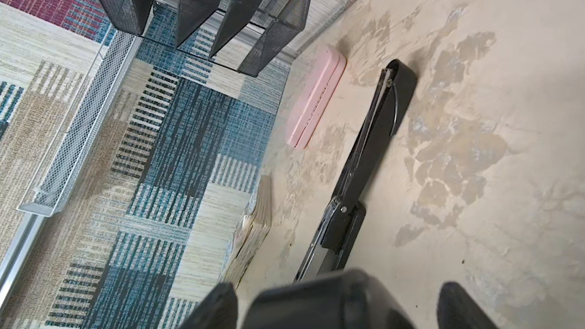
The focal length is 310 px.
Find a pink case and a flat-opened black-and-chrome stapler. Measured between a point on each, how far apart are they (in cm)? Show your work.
Pink case: pixel (330, 62), depth: about 47.2 cm
Flat-opened black-and-chrome stapler: pixel (346, 211), depth: about 30.7 cm
Gap in the image plane: about 16.7 cm
Depth gap = 47.2 - 30.7 = 16.5 cm
Distance = sqrt(gap in the image plane^2 + depth gap^2) = sqrt(16.7^2 + 16.5^2) = 23.5 cm
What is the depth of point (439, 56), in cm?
28.8
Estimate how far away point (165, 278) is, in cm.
72.4
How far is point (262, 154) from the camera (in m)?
0.85
